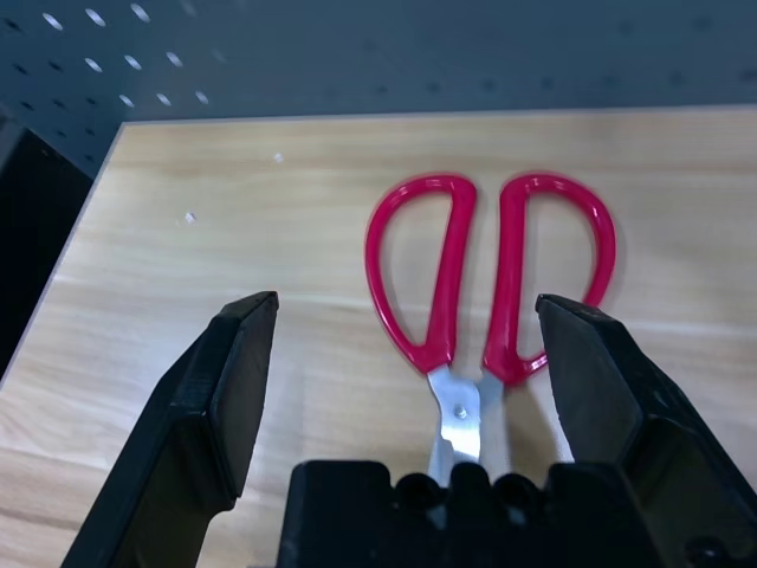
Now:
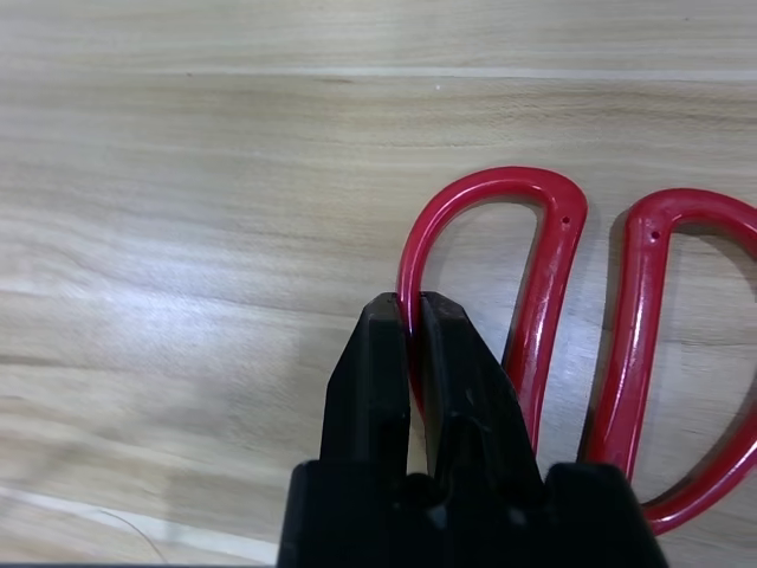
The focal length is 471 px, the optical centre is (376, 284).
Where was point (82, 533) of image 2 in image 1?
out of view
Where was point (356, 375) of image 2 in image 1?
on the gripper
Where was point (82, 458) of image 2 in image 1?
out of view
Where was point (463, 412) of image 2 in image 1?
on the gripper
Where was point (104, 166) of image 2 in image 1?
hidden
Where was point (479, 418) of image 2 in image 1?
on the gripper
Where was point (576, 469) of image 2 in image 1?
on the gripper
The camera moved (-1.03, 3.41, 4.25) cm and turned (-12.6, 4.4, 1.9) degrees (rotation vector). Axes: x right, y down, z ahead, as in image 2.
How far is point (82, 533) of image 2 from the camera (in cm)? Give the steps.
In image 1: out of view, so can't triangulate
Estimated depth: about 12.5 cm
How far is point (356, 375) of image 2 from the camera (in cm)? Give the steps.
In image 1: it moves with the camera, so can't triangulate
Estimated depth: about 8.9 cm
